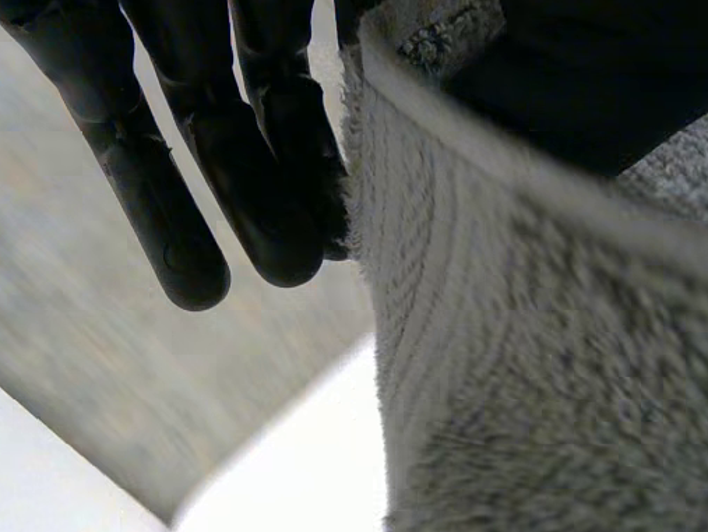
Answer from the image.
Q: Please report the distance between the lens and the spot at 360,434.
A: It's 531 mm away.
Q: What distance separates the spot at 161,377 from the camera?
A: About 648 mm.
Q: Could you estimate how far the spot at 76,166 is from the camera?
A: Roughly 593 mm from the viewpoint.
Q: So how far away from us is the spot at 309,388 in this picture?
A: Roughly 695 mm from the viewpoint.
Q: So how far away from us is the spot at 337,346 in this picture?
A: 697 mm or so.
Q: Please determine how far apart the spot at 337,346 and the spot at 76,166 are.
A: ~364 mm
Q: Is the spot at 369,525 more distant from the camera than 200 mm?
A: Yes
